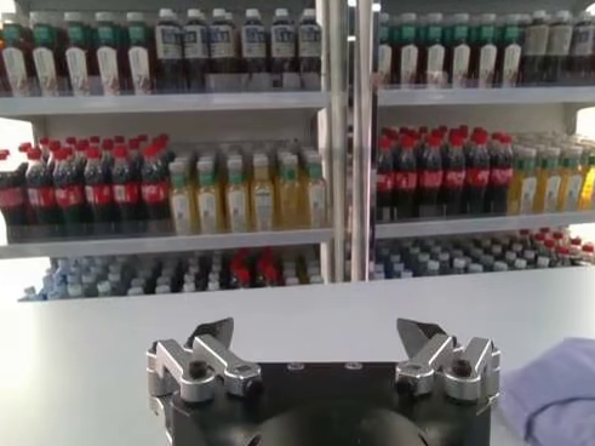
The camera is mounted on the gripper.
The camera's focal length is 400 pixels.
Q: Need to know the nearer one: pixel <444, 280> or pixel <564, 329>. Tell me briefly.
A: Pixel <564, 329>.
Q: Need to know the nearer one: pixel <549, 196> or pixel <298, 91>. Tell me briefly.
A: Pixel <298, 91>.
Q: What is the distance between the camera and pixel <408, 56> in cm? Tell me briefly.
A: That's 107.1 centimetres.
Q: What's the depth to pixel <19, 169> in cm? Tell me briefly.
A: It's 102.2 centimetres away.
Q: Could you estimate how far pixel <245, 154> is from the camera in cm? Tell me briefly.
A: Looks like 115.0 centimetres.
